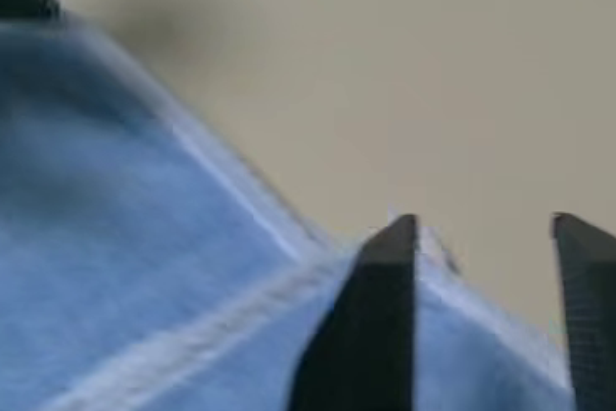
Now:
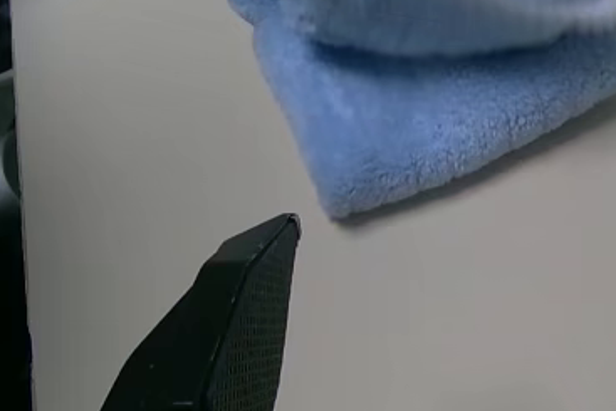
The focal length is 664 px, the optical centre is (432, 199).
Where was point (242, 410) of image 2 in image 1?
on the gripper
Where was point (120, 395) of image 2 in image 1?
on the gripper
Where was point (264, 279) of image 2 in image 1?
on the gripper
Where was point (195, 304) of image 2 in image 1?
on the gripper
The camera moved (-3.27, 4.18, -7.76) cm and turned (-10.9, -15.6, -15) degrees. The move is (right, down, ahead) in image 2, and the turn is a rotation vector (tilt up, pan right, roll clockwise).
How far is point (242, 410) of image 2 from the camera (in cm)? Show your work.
In image 1: it moves with the camera, so can't triangulate
Depth ≈ 9.3 cm
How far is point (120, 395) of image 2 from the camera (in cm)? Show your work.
In image 1: it moves with the camera, so can't triangulate
Depth ≈ 8.0 cm
